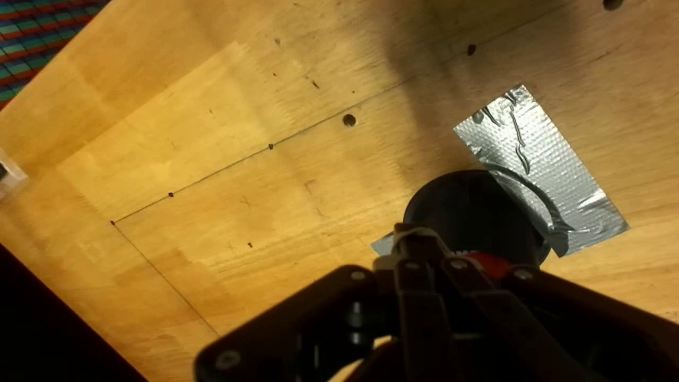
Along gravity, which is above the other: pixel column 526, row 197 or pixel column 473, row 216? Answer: Pixel column 473, row 216.
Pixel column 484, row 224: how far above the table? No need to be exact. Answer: 4 centimeters.
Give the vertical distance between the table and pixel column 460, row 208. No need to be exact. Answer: 3 centimeters.
